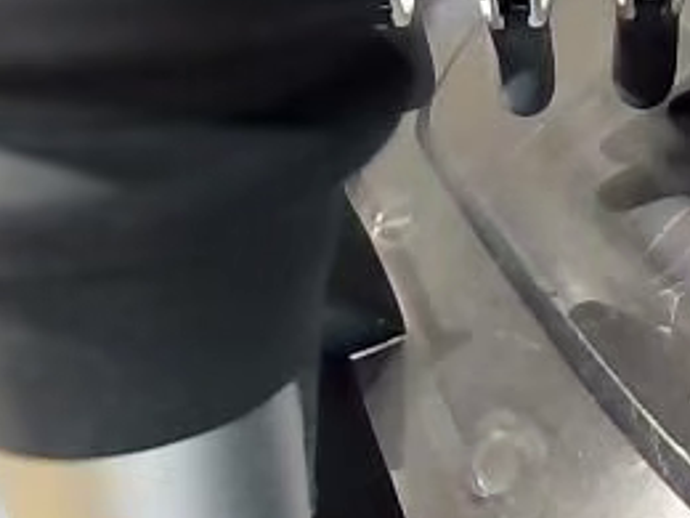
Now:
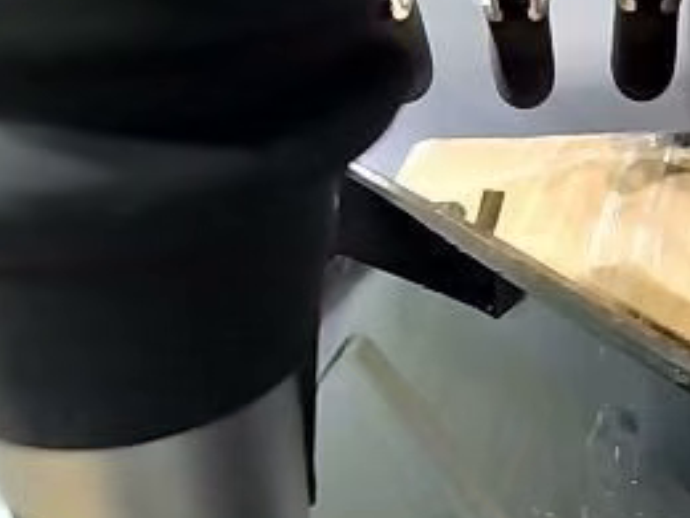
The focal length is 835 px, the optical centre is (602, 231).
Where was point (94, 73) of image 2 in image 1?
on the gripper
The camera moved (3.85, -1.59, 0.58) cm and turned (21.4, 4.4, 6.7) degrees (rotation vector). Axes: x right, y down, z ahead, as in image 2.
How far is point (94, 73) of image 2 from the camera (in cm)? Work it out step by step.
In image 1: it moves with the camera, so can't triangulate
Depth by eye ≈ 4.9 cm
